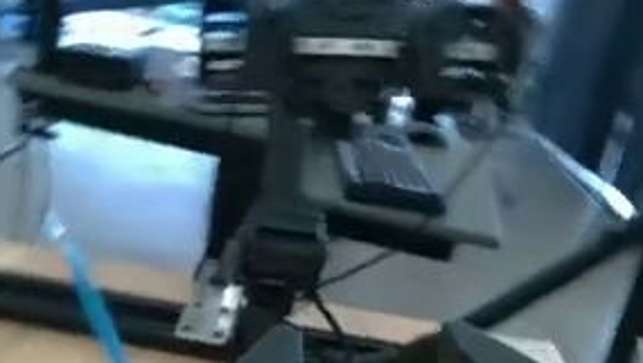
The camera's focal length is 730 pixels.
**How far away does the spot at (355, 314) sit from the point where this was shot?
[A] 186.2 centimetres
[B] 85.7 centimetres**
B

**Determine whether the spot at (217, 131) is located at a distance greater than 70 centimetres from the camera.
[A] No
[B] Yes**
B

**how far away is the spot at (118, 102) from the camera in this shot
[A] 112.2 centimetres
[B] 209.2 centimetres
[C] 60.2 centimetres**
A

